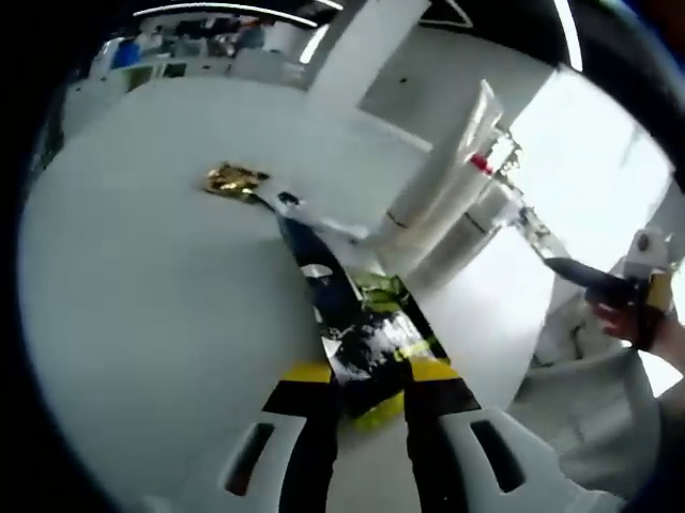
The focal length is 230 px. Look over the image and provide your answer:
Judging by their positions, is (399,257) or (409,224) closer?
(409,224)

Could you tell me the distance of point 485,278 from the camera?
30.6cm

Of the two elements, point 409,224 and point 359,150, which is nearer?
point 409,224

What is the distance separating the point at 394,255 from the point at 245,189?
163mm

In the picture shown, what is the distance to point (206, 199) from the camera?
6.25 inches

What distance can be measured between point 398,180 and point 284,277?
0.328 meters

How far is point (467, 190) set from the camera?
0.207 m

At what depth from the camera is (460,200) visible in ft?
0.707

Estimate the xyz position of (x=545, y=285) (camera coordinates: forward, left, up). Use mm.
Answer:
(525, -554, -71)

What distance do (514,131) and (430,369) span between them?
2.584 metres

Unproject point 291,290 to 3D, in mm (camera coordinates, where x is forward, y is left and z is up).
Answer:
(147, 48, -19)

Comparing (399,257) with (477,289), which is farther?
(477,289)

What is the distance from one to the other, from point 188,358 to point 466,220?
0.726 feet

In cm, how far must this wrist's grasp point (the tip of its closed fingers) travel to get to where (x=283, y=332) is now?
4.6

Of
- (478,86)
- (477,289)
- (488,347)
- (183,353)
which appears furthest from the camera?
(477,289)

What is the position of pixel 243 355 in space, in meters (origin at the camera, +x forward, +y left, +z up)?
(0.104, 0.066, -0.051)

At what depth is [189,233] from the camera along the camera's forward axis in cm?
13.1

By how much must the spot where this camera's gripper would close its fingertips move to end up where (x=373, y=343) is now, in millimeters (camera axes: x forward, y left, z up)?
(3, -8, 3)

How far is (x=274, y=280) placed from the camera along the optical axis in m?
0.146

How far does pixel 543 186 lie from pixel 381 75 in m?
2.572

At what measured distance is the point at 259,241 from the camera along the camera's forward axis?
161mm

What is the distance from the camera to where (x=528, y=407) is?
173mm

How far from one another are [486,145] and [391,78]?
3269mm

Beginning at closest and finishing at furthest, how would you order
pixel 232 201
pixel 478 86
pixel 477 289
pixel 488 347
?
pixel 478 86
pixel 232 201
pixel 488 347
pixel 477 289

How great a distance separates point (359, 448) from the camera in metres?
0.095

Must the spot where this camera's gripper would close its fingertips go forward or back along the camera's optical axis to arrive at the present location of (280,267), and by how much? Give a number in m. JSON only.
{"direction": "forward", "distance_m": 0.030}

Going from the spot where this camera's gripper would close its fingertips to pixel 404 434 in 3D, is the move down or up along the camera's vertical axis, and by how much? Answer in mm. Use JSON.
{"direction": "down", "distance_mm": 58}
